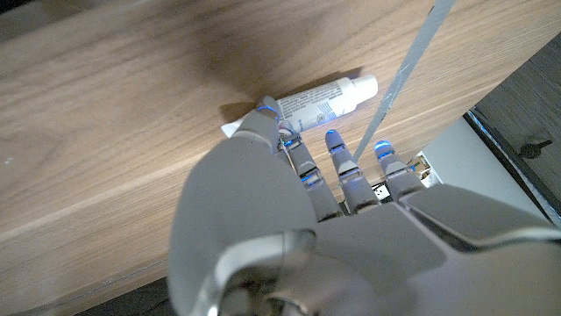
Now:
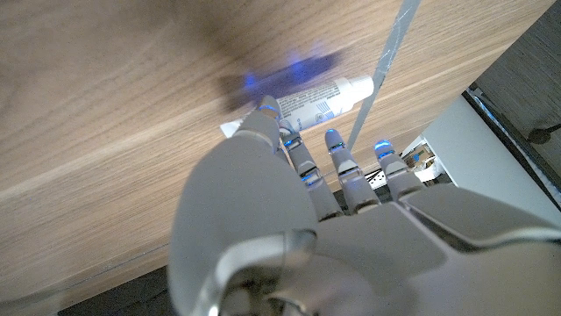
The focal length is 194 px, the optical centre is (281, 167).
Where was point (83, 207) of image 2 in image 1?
[95, 233]
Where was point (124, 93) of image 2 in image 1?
[150, 142]
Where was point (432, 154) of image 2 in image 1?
[428, 166]
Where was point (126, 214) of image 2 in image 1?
[134, 236]
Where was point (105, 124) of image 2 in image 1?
[129, 166]
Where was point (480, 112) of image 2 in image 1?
[474, 126]
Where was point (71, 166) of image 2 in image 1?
[91, 200]
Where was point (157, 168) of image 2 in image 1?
[170, 197]
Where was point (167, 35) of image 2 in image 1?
[196, 97]
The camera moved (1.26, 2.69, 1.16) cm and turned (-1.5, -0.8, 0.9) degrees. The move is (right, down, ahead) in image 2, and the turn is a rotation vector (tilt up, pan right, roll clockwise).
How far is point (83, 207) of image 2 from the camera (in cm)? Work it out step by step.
Match in image 1: (95, 233)
Lens distortion: small, but non-square pixels can throw off triangulation
Estimated depth ≈ 22.8 cm
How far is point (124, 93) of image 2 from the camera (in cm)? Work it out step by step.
Match in image 1: (150, 142)
Lens distortion: small, but non-square pixels can throw off triangulation
Estimated depth ≈ 13.2 cm
